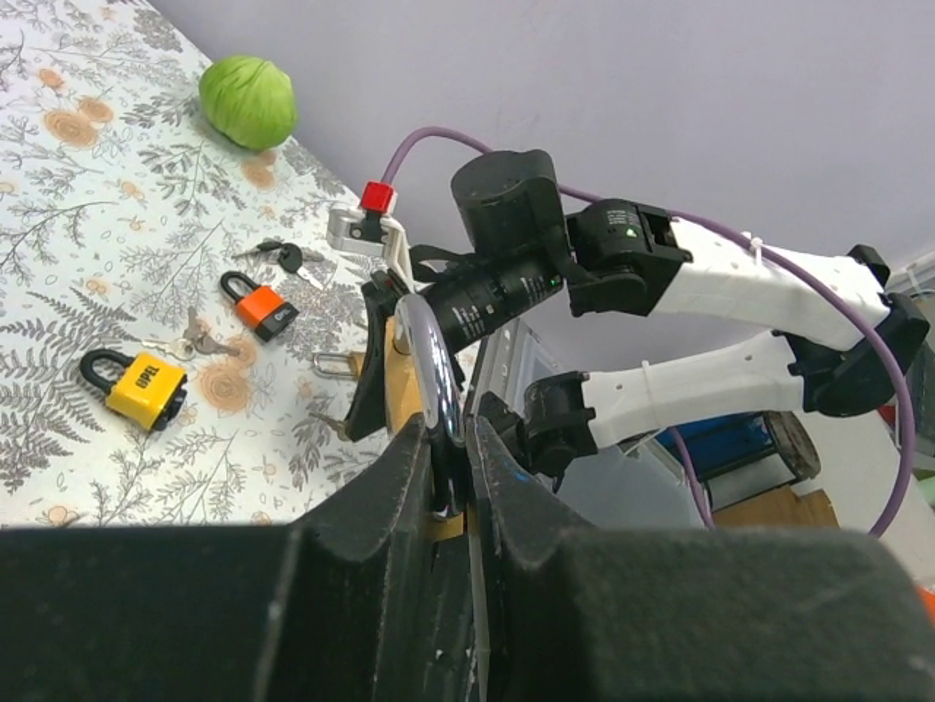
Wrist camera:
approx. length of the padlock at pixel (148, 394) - 7.1 centimetres.
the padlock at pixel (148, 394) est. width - 4.5 centimetres.
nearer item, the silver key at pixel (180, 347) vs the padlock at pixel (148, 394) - The padlock.
